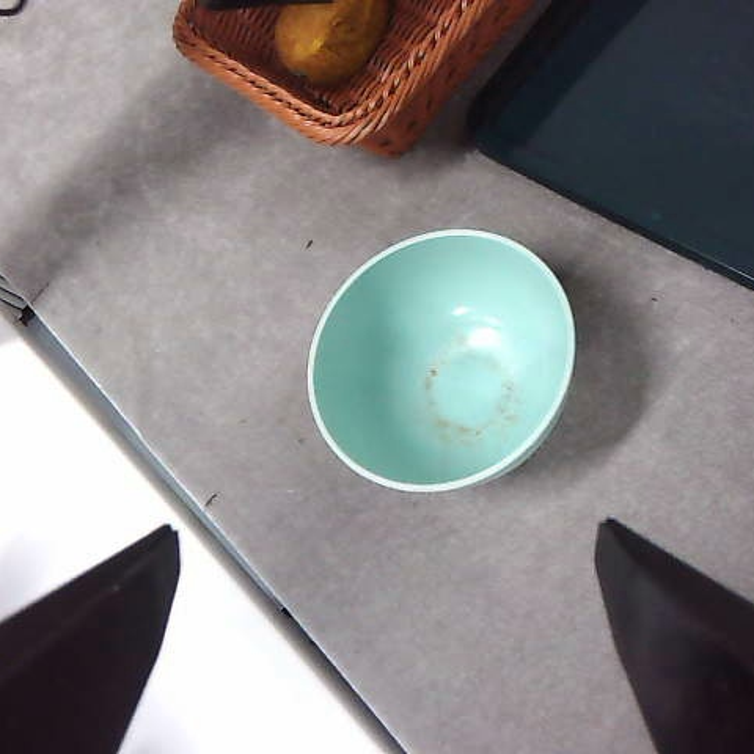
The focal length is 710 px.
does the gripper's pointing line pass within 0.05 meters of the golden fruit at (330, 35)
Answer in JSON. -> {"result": false}
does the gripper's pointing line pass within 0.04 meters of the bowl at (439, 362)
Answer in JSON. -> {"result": false}
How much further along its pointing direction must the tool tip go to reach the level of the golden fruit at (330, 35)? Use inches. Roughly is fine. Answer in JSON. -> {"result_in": 14}
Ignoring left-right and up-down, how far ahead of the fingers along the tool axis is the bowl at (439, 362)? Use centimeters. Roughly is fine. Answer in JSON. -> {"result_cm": 23}
